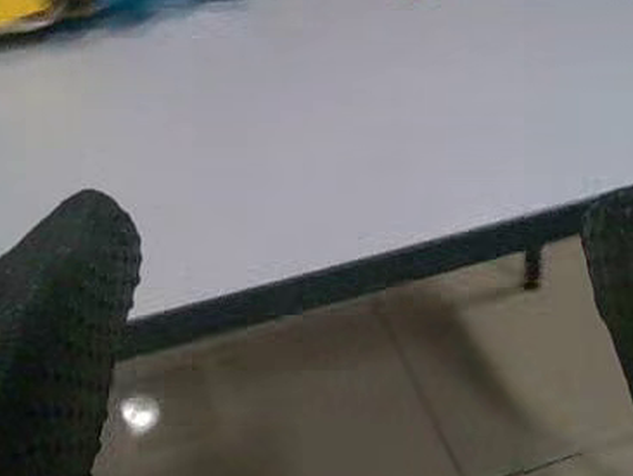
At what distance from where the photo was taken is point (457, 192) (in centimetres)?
25.4

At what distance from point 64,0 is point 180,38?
0.079m

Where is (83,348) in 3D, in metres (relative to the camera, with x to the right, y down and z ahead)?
(-0.026, 0.012, 0.079)

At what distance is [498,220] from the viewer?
238 mm

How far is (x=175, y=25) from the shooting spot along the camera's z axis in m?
0.440

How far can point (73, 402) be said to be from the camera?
0.251 ft

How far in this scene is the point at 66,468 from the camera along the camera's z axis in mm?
74

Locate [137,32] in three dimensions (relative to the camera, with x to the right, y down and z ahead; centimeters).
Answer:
(-11.6, -13.3, 44.1)

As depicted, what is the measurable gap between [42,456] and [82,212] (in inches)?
1.26

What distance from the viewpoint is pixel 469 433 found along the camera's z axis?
99.4 cm

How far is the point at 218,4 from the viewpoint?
18.23 inches

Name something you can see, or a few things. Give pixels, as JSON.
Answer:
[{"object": "bench", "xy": [320, 125]}]

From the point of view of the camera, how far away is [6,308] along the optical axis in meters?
0.069
